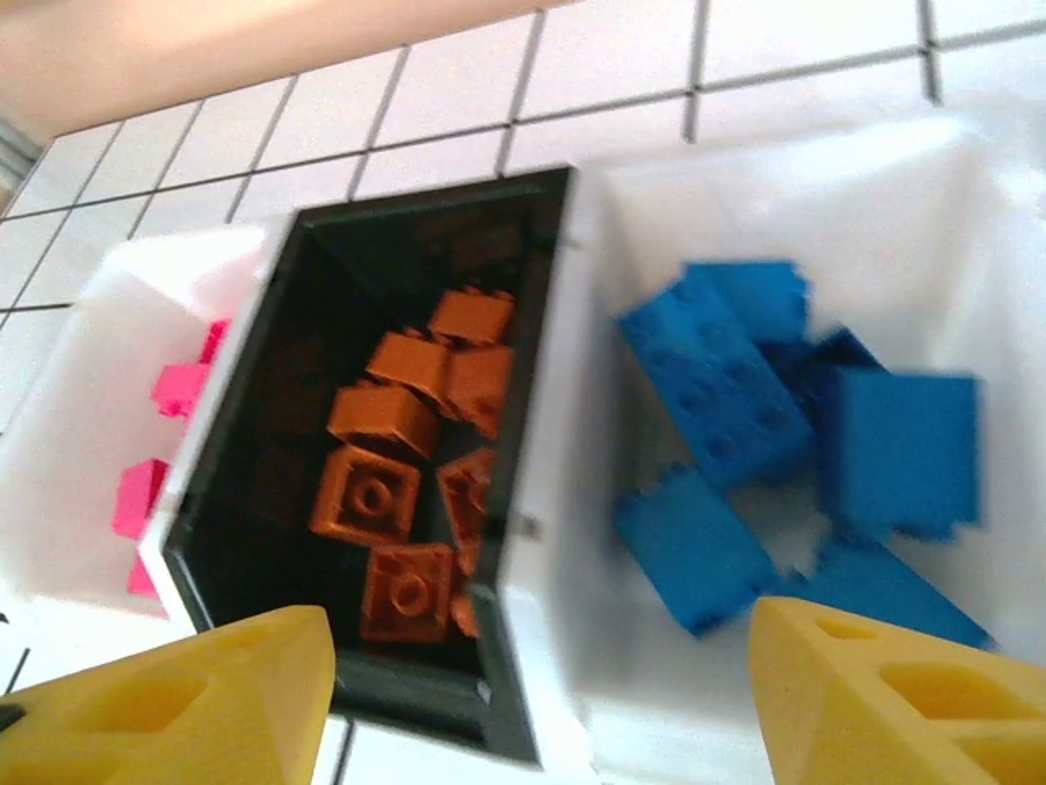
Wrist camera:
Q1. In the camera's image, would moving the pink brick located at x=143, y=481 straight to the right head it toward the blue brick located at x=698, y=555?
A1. Yes.

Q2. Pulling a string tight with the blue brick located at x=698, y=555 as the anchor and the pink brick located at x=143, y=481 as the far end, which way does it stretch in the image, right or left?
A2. Left.

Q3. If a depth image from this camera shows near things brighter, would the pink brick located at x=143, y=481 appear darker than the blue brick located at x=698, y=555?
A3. Yes.

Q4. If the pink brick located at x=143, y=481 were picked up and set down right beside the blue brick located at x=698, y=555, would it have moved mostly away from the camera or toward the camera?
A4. Toward the camera.

